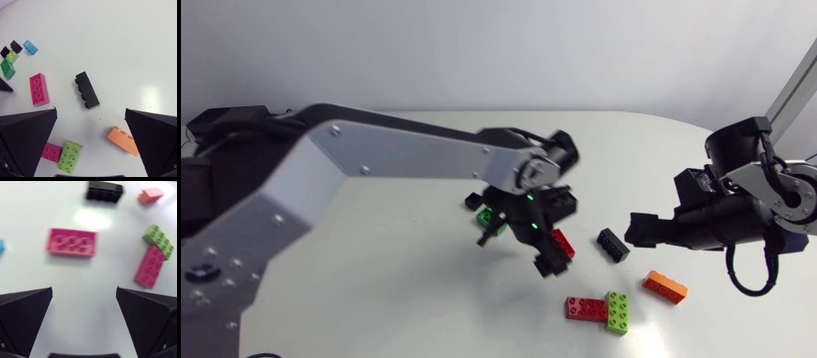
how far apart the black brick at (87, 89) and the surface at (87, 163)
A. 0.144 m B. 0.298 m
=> A.
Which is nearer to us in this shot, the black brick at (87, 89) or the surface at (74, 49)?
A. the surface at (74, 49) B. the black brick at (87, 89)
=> B.
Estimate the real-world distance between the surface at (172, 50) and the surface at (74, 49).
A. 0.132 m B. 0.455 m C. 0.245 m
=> C.
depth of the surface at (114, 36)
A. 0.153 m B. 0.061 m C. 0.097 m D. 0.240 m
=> D.
